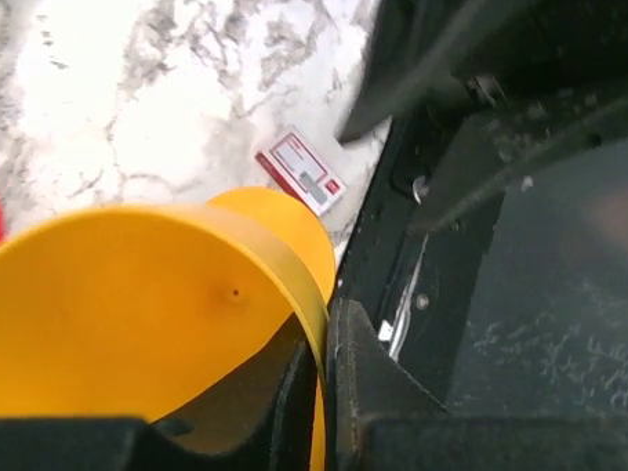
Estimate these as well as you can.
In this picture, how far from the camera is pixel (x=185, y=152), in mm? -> about 454 millimeters
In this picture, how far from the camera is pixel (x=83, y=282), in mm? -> about 151 millimeters
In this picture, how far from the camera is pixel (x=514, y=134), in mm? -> about 251 millimeters
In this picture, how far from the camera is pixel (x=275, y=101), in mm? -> about 491 millimeters
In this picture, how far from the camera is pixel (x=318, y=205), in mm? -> about 470 millimeters
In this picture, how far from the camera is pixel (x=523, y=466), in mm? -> about 31 millimeters
